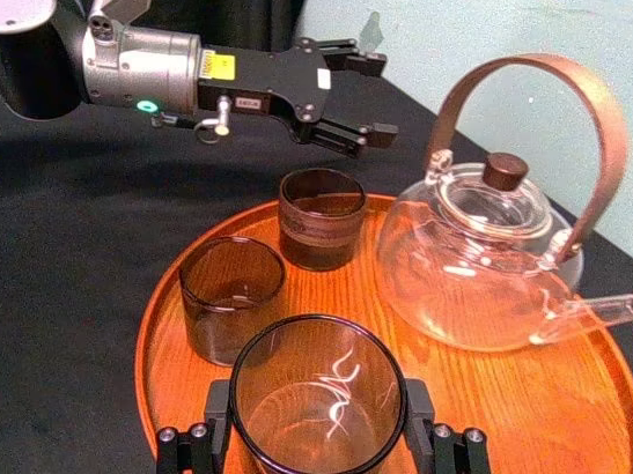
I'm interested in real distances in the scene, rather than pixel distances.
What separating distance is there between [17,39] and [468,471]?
1.113ft

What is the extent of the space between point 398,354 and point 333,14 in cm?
75.4

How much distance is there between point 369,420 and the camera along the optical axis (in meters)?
0.192

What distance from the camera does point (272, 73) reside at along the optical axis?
0.345m

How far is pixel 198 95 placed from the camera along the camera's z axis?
0.337 metres

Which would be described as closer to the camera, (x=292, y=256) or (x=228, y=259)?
(x=228, y=259)

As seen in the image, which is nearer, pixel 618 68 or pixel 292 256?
pixel 292 256

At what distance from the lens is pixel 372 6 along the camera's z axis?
76.5 cm

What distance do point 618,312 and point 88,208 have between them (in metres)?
0.422

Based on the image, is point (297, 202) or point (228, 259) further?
point (297, 202)

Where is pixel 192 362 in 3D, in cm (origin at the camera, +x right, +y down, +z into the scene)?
(-8.2, 8.3, 29.5)

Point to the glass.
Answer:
(316, 373)

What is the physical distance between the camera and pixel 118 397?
0.274 m

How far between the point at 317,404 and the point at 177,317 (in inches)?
6.18

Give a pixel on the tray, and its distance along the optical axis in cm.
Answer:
[530,427], 28.2 cm

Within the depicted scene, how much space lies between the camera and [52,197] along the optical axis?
0.428 metres

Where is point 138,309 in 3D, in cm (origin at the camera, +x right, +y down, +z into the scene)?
(-13.2, 5.4, 33.1)

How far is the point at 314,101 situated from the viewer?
33.9cm

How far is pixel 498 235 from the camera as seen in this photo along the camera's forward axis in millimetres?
289
